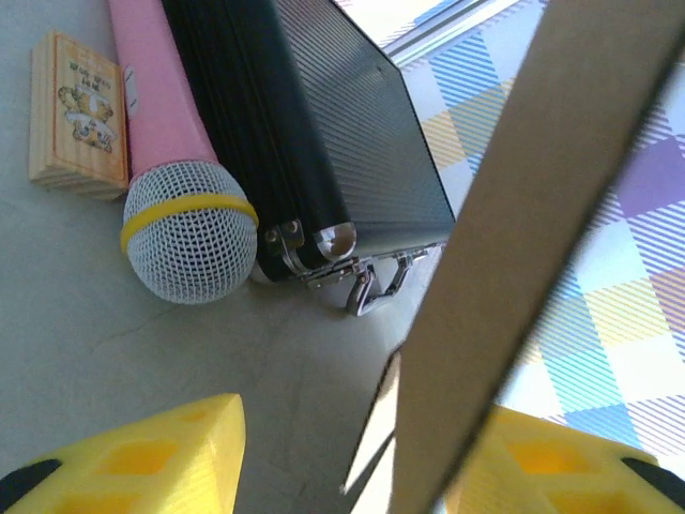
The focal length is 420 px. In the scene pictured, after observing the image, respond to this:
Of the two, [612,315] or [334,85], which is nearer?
[334,85]

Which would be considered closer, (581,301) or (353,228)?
(353,228)

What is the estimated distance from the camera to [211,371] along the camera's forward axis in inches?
7.39

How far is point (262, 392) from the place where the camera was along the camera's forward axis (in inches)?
8.31

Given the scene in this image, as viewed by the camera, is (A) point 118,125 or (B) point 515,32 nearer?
(A) point 118,125

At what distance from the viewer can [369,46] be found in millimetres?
378

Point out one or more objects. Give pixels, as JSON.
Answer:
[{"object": "paper box", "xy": [514, 268]}]

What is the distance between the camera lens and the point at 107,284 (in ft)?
0.519

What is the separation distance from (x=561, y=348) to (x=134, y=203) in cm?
68.0

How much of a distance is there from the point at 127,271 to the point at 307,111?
0.112 m

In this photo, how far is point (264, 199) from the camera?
0.666 feet

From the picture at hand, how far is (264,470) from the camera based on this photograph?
19.5cm

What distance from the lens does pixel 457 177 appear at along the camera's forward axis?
69.9cm

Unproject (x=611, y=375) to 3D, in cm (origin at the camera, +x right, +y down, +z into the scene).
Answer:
(41.7, 17.7, 63.0)

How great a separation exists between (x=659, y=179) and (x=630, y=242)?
9.4 cm

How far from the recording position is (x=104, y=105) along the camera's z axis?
16.6cm

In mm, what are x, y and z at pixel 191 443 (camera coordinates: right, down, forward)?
(-24, 30, 68)

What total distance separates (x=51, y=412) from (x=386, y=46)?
71.6 centimetres
